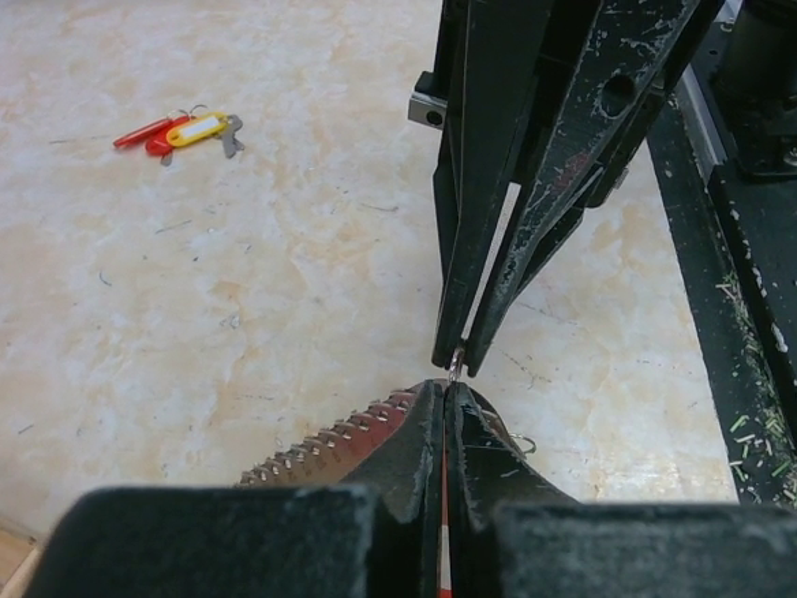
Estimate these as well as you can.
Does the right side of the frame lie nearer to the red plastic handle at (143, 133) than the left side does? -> No.
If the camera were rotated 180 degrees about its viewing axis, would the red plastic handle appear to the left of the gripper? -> No.
